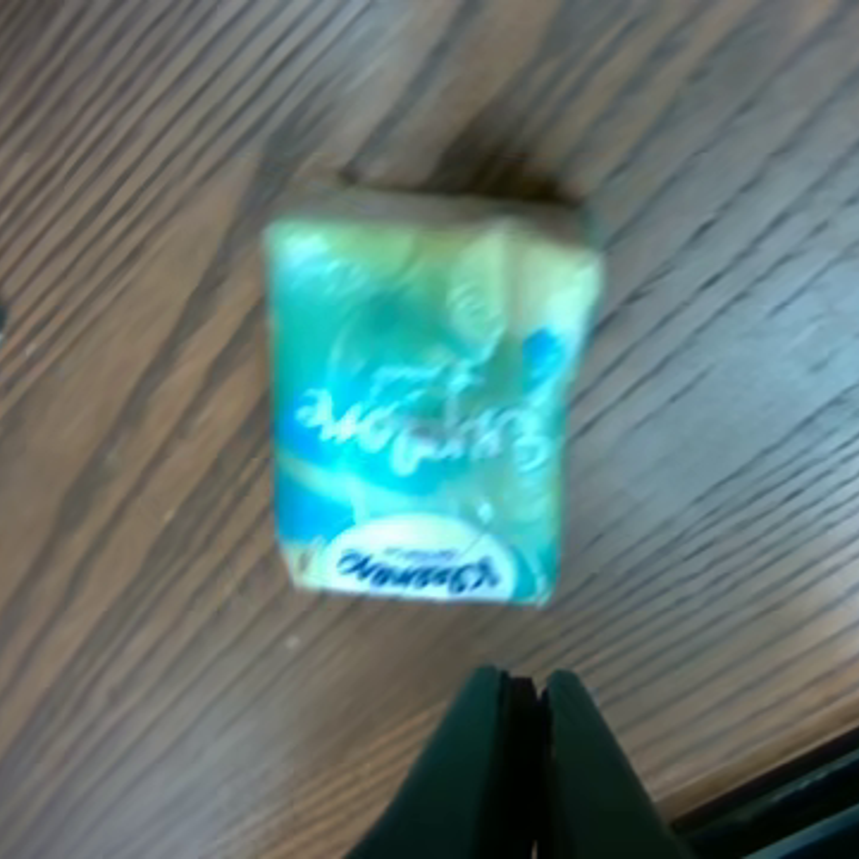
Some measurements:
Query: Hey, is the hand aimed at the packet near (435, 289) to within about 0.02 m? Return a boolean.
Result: false
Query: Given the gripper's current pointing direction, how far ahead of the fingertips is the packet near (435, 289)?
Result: approximately 1.7 in
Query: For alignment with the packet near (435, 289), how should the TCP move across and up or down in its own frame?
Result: 0.5 in left, 1.6 in up
